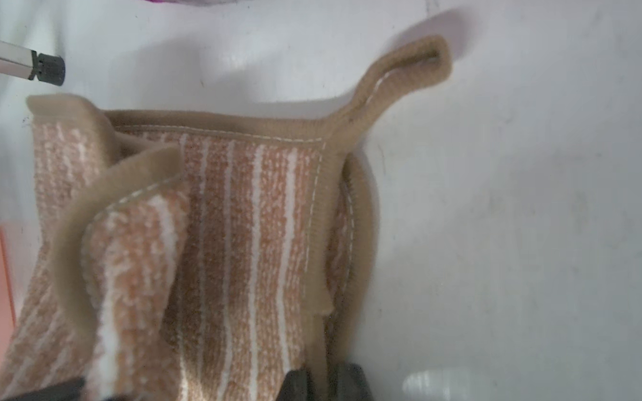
pixel column 175, row 203 depth estimate = 7 cm
which farther pixel column 285, row 341 or pixel column 607, row 352 = pixel column 285, row 341
distance camera to pixel column 590, row 105 = 7 cm
pixel column 564, row 81 depth from viewpoint = 7 cm
measured depth of pixel column 397, row 195 = 9 cm
pixel column 564, row 135 depth from viewpoint = 7 cm
